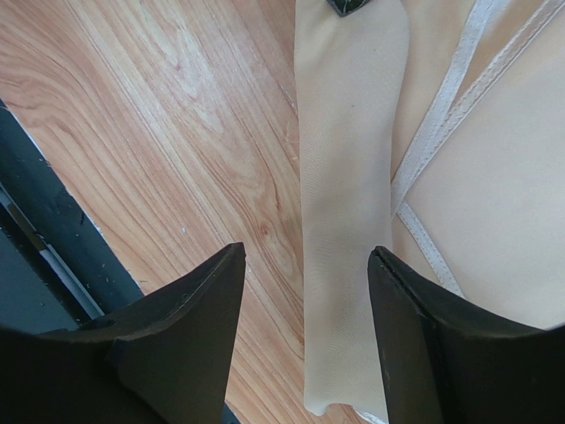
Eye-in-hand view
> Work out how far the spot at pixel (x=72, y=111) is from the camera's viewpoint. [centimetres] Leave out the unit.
18.7
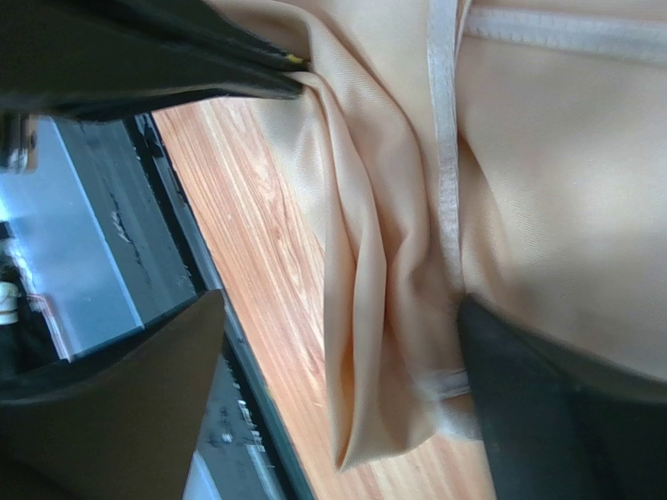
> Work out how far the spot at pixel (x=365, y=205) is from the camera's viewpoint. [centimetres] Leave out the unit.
14.6
